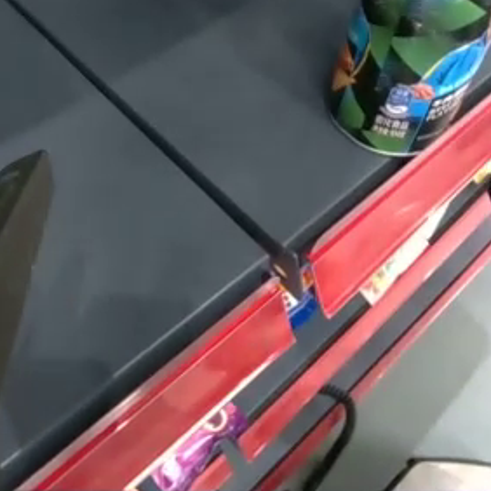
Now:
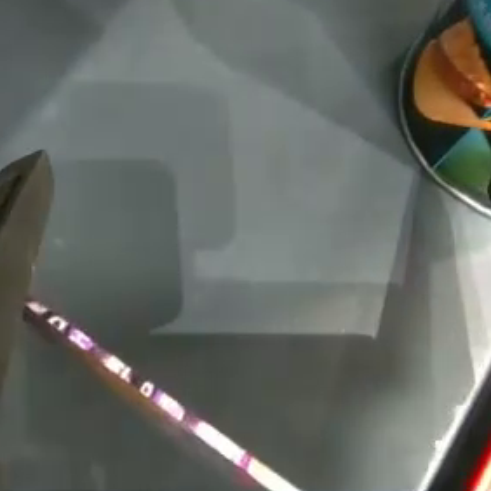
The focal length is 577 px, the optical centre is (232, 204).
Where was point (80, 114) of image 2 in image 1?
[185, 56]
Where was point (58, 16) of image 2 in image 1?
[185, 18]
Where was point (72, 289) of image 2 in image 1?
[162, 118]
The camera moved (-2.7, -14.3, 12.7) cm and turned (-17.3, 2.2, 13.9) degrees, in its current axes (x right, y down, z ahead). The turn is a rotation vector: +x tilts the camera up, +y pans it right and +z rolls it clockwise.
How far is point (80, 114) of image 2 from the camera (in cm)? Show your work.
In image 1: (185, 56)
Lens distortion: small
Corrected for the turn = (185, 56) rotated by (17.3, -2.2, -13.9) degrees = (93, -130)
Parallax in y = -130 - 114 = -244 px
Pixels from centre = -130 - 204 = -334 px
Depth = (focal length · move down - pixels from centre · move ahead) / parallax = (577 · (-14.3) - (-334) · 12.7) / (-244) = (-8251.1 - (-4241.8)) / (-244) = -4009.3 / (-244) = 16.4 cm
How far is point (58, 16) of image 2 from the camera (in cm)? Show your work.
In image 1: (185, 18)
Lens distortion: small
Corrected for the turn = (185, 18) rotated by (17.3, -2.2, -13.9) degrees = (79, -178)
Parallax in y = -178 - 16 = -194 px
Pixels from centre = -178 - 204 = -382 px
Depth = (focal length · move down - pixels from centre · move ahead) / parallax = (577 · (-14.3) - (-382) · 12.7) / (-194) = (-8251.1 - (-4851.4)) / (-194) = -3399.7 / (-194) = 17.5 cm
